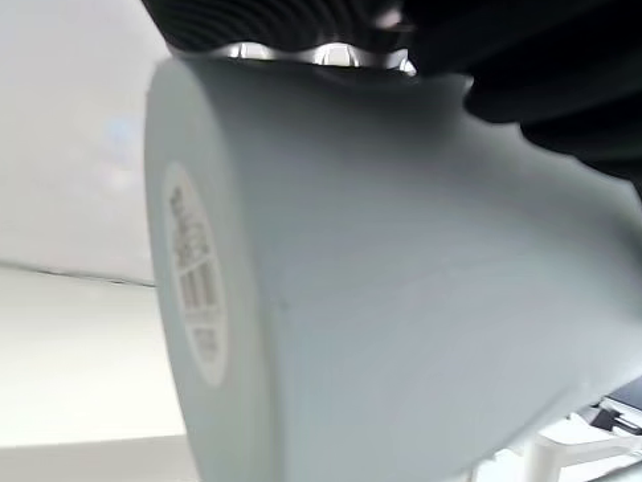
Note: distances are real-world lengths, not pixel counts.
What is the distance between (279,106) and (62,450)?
0.302 meters

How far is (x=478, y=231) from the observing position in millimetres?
74

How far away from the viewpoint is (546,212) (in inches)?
3.07

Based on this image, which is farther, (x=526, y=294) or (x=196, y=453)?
(x=196, y=453)

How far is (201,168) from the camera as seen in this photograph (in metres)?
0.076

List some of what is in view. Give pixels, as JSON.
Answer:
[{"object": "cup", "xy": [395, 339]}]

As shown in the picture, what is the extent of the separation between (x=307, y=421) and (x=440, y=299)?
30 mm

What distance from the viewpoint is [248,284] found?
2.64 inches

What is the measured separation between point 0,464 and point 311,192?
0.303 metres

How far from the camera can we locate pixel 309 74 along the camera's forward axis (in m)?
0.076

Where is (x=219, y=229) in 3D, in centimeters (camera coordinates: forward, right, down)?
(7.4, -1.8, -0.2)

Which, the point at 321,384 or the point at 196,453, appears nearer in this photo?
the point at 321,384

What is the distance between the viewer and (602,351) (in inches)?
3.26

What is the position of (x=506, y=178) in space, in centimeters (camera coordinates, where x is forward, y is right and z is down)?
(7.7, 3.6, -1.2)

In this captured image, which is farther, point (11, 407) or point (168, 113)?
point (11, 407)

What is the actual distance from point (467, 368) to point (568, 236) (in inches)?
1.33

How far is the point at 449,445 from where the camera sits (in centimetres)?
7.6

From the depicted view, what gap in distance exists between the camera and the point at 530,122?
6.4 centimetres
